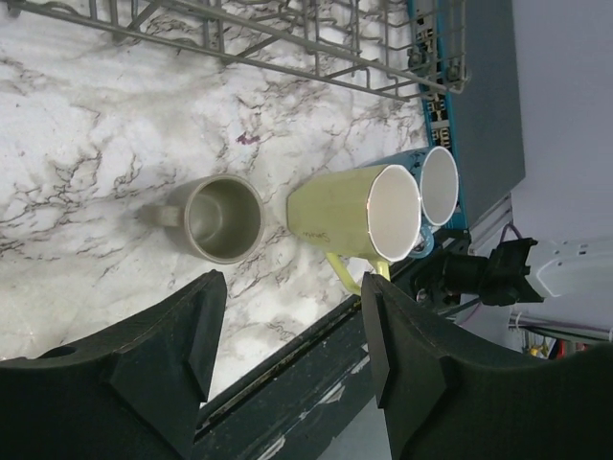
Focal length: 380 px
Of the grey-beige mug at [222, 218] and the blue mug at [440, 185], the one sitting further away is the blue mug.
The z-distance from the camera to the pale yellow mug at [359, 214] is 299 mm.
Pixel [256, 135] is at a depth of 353 mm.
Between pixel [114, 46] and pixel [255, 175], the one that lies farther from the camera is pixel [255, 175].
Relative to the camera, pixel [533, 70] sits at a depth of 697 mm.
Measured from the camera, pixel [292, 200] is 375 mm away.
In camera coordinates, pixel [495, 228] has a depth of 780 mm.
